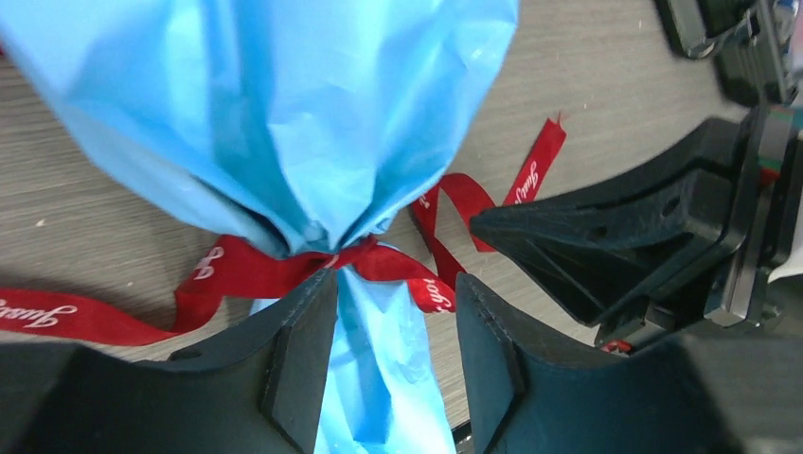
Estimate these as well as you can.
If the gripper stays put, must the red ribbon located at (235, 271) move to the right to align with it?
Yes.
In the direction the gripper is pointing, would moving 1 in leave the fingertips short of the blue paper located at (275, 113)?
Yes.
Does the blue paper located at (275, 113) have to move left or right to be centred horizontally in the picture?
Right.
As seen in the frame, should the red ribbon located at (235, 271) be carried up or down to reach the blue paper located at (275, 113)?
Up.
